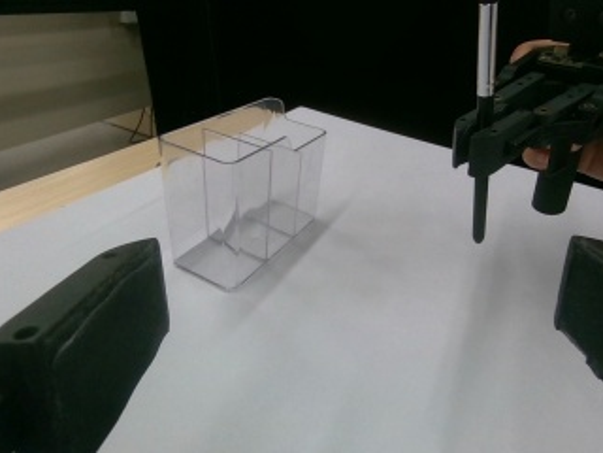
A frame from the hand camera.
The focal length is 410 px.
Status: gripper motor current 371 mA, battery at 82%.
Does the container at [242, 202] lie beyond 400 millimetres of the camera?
No
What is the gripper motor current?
371 mA
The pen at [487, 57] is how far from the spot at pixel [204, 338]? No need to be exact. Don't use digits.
Two hundred sixteen millimetres
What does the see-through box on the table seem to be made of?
Clear plastic
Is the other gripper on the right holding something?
Yes, it is.
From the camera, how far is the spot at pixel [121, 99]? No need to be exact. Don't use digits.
One thousand seven hundred fifty-one millimetres
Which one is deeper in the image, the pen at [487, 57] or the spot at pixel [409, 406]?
The spot at pixel [409, 406]
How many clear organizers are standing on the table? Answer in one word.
One
